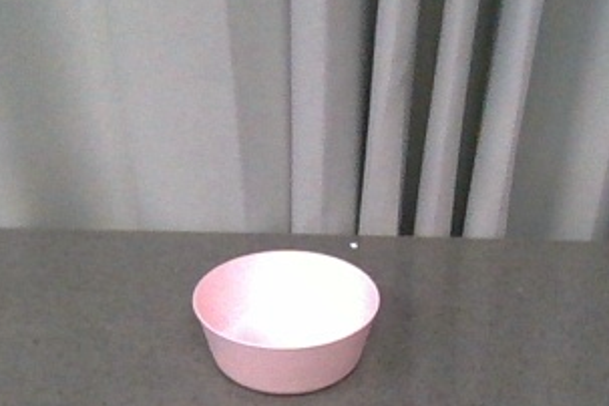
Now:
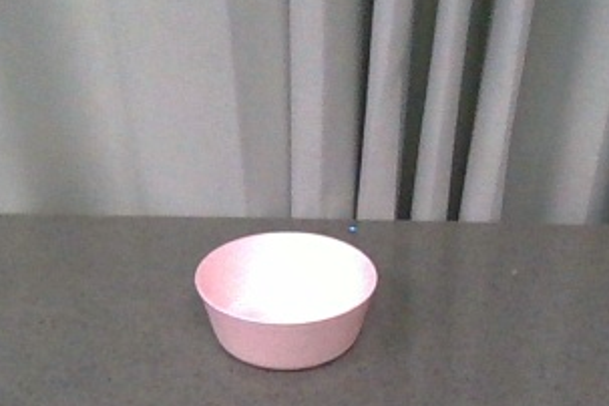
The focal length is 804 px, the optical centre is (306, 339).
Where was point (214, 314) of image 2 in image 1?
[212, 337]
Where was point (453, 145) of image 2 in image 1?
[457, 160]
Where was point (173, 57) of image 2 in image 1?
[172, 69]
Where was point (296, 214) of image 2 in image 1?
[297, 228]
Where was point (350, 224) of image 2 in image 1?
[352, 239]
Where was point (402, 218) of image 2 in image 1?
[405, 233]
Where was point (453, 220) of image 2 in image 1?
[457, 236]
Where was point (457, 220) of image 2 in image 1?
[461, 235]
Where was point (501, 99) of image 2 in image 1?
[507, 113]
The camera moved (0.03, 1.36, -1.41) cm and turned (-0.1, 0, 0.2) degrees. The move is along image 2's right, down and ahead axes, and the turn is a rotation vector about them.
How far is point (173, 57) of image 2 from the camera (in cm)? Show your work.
In image 1: (172, 69)
Lens distortion: small
Without the rotation = (172, 69) rotated by (0.1, 0, -0.2) degrees = (171, 68)
Parallax in y = 68 - 57 = 11 px
Pixels from centre = 68 - 339 = -271 px
Depth = (focal length × move down - pixels from centre × move ahead) / parallax = (804 × 1.36 - (-271) × (-1.41)) / 11 = (1093.44 - 382.11) / 11 = 711.33 / 11 = 64.7 cm
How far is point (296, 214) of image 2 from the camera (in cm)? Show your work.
In image 1: (297, 228)
Lens distortion: small
Without the rotation = (297, 228) rotated by (0.1, 0, -0.2) degrees = (297, 227)
Parallax in y = 227 - 214 = 13 px
Pixels from centre = 227 - 339 = -112 px
Depth = (focal length × move down - pixels from centre × move ahead) / parallax = (804 × 1.36 - (-112) × (-1.41)) / 13 = (1093.44 - 157.92) / 13 = 935.52 / 13 = 72.0 cm
